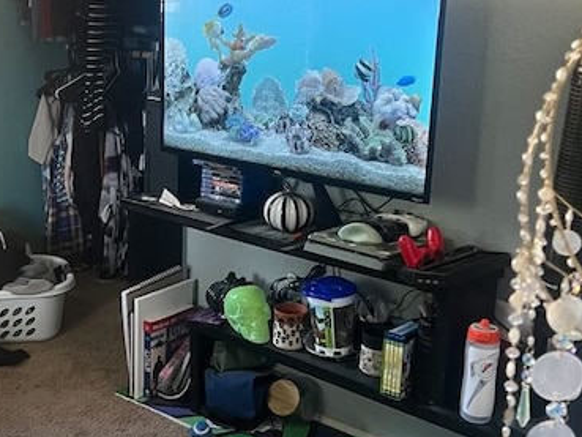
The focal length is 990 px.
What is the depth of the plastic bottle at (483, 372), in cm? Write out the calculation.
Endpoints: (485, 318), (475, 424)
Physical size ≈ 26.3 cm
Size in pixels = √((485 − 475)² + (424 − 318)²) = 106 px
Depth = focal length × physical size / size in pixels = 990 × 26.3 / 106 = 245.6 cm
